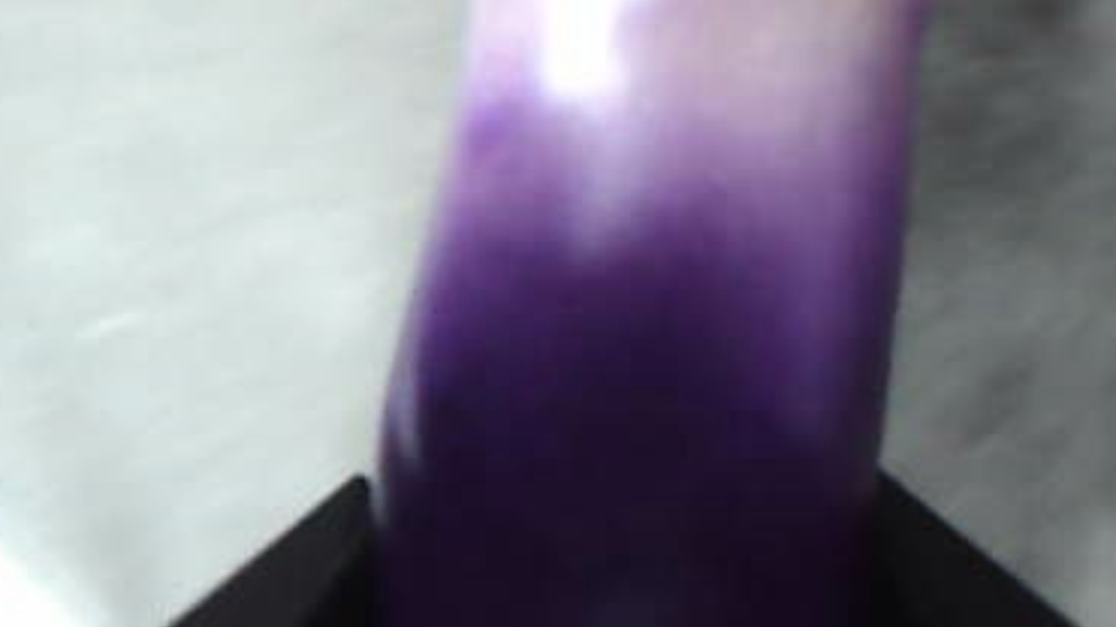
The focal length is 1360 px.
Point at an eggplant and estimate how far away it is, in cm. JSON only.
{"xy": [659, 372], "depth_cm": 8.5}
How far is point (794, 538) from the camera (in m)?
0.09
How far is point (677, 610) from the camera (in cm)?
8.6
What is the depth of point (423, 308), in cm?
9.4
